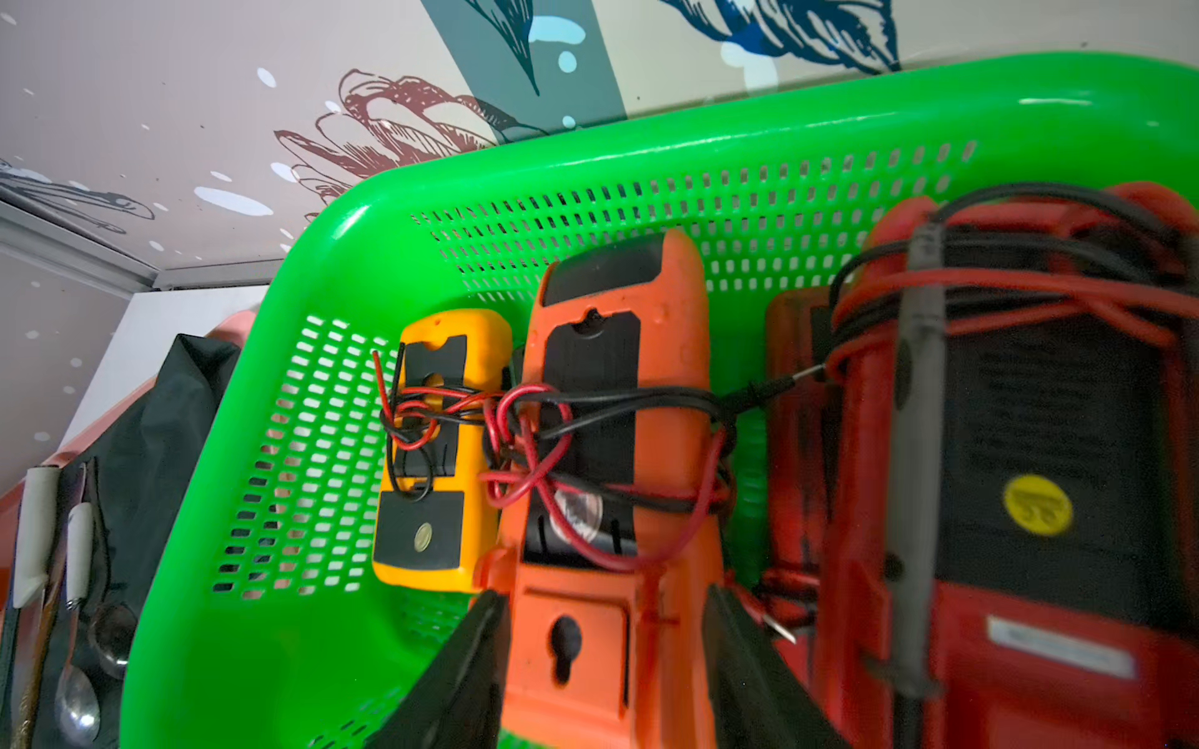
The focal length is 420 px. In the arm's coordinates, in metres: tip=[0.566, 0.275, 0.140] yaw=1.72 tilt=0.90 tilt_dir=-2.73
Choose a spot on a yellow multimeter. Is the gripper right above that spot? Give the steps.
Yellow multimeter: pixel (454, 324)
Spot straight below the gripper: (633, 601)
Offset right in the picture: about -0.111 m
Offset up in the picture: about 0.122 m
Picture right, in the arm's axes = (cos(yaw), sin(yaw)) = (cos(1.72), sin(1.72)) = (-0.149, 0.989)
Picture up, in the arm's axes = (-sin(yaw), cos(yaw)) = (-0.989, -0.149)
Move = offset right * picture right + offset up * picture up = -0.111 * (-0.149, 0.989) + 0.122 * (-0.989, -0.149) = (-0.104, -0.128) m
Target = tip + move = (0.566, 0.275) + (-0.104, -0.128) = (0.462, 0.147) m
Length of the move = sqrt((-0.104)^2 + (-0.128)^2) = 0.165 m
Lined up (within 0.02 m)? 0.165 >= 0.02, so no
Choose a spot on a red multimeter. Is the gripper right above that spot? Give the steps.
Red multimeter: pixel (1038, 454)
Spot straight below the gripper: (633, 601)
Offset right in the picture: about 0.101 m
Offset up in the picture: about 0.033 m
Picture right, in the arm's axes = (cos(yaw), sin(yaw)) = (cos(1.72), sin(1.72)) = (-0.149, 0.989)
Picture up, in the arm's axes = (-sin(yaw), cos(yaw)) = (-0.989, -0.149)
Move = offset right * picture right + offset up * picture up = 0.101 * (-0.149, 0.989) + 0.033 * (-0.989, -0.149) = (-0.048, 0.095) m
Target = tip + move = (0.566, 0.275) + (-0.048, 0.095) = (0.518, 0.370) m
Length of the move = sqrt((-0.048)^2 + 0.095^2) = 0.106 m
Lined up (within 0.02 m)? 0.106 >= 0.02, so no
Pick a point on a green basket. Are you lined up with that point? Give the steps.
Green basket: pixel (583, 161)
Spot straight below the gripper: (633, 601)
Offset right in the picture: about -0.017 m
Offset up in the picture: about 0.152 m
Picture right, in the arm's axes = (cos(yaw), sin(yaw)) = (cos(1.72), sin(1.72)) = (-0.149, 0.989)
Picture up, in the arm's axes = (-sin(yaw), cos(yaw)) = (-0.989, -0.149)
Move = offset right * picture right + offset up * picture up = -0.017 * (-0.149, 0.989) + 0.152 * (-0.989, -0.149) = (-0.148, -0.039) m
Target = tip + move = (0.566, 0.275) + (-0.148, -0.039) = (0.418, 0.236) m
Length of the move = sqrt((-0.148)^2 + (-0.039)^2) = 0.153 m
Lined up (within 0.02 m)? 0.153 >= 0.02, so no
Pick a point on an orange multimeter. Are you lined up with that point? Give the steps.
Orange multimeter: pixel (674, 291)
Spot straight below the gripper: (633, 601)
Offset right in the picture: about 0.016 m
Offset up in the picture: about 0.096 m
Picture right, in the arm's axes = (cos(yaw), sin(yaw)) = (cos(1.72), sin(1.72)) = (-0.149, 0.989)
Picture up, in the arm's axes = (-sin(yaw), cos(yaw)) = (-0.989, -0.149)
Move = offset right * picture right + offset up * picture up = 0.016 * (-0.149, 0.989) + 0.096 * (-0.989, -0.149) = (-0.097, 0.002) m
Target = tip + move = (0.566, 0.275) + (-0.097, 0.002) = (0.469, 0.277) m
Length of the move = sqrt((-0.097)^2 + 0.002^2) = 0.097 m
Lined up (within 0.02 m)? 0.097 >= 0.02, so no
